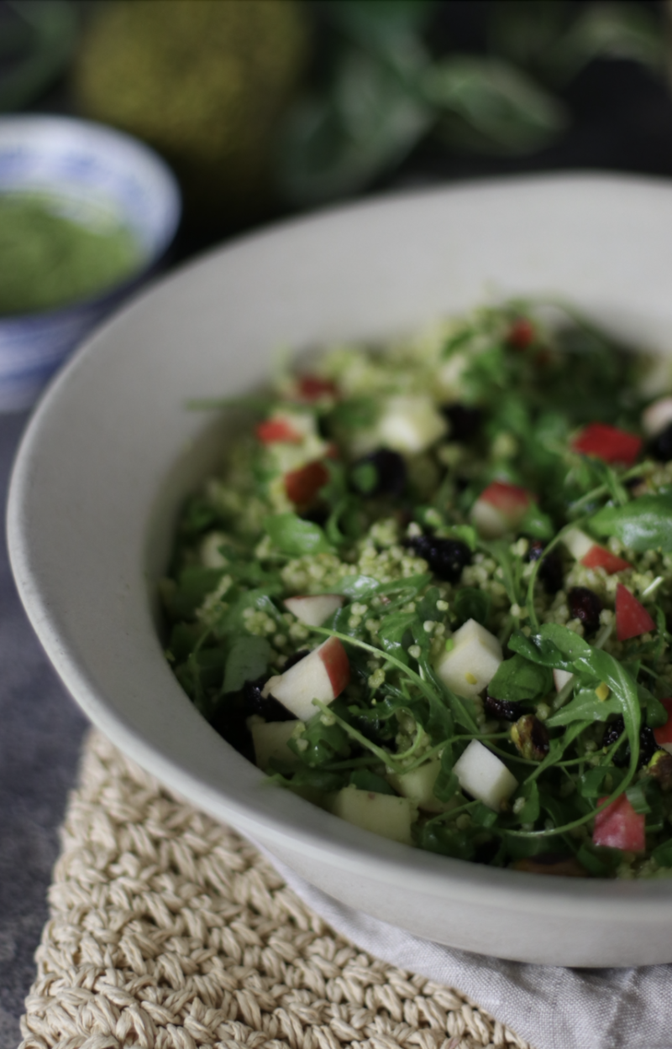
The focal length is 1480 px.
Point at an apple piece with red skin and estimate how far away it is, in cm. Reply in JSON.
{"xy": [312, 680], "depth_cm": 34.0}
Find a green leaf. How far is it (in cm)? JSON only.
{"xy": [349, 131], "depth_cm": 57.1}
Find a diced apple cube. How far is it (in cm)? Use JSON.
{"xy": [377, 813], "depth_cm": 32.0}
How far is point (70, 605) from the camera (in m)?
0.34
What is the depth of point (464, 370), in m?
0.42
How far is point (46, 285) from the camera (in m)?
0.50
